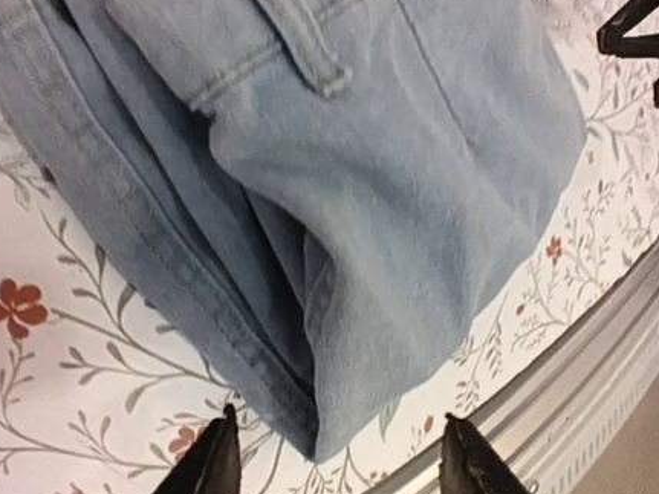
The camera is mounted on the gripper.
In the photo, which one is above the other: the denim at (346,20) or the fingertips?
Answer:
In the photo, the denim at (346,20) is above the fingertips.
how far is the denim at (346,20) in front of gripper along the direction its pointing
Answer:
Still 0.098 meters.
